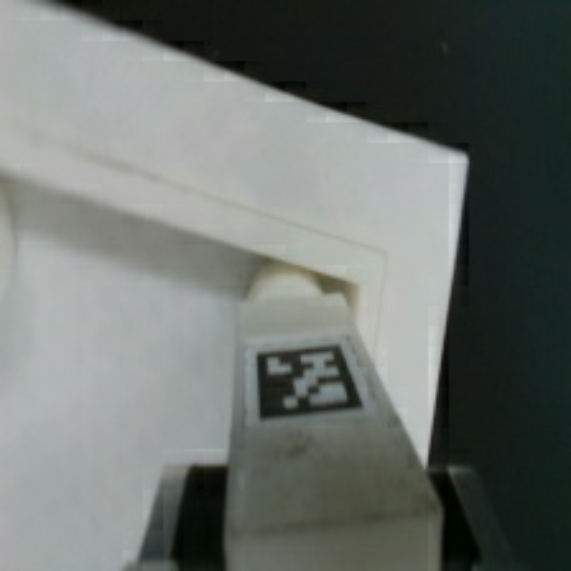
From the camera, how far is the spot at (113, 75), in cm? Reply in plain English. Approximately 11.4 centimetres.
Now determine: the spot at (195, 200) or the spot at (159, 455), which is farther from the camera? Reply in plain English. The more distant is the spot at (159, 455).
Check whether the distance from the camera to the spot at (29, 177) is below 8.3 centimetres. No
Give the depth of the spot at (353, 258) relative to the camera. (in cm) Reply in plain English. Close to 12.0 centimetres.
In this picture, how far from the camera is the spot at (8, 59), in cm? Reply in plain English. Close to 11.4 centimetres.
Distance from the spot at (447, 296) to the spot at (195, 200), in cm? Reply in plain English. That's roughly 7.7 centimetres.
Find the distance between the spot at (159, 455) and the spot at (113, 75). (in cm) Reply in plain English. My estimate is 8.0 centimetres.
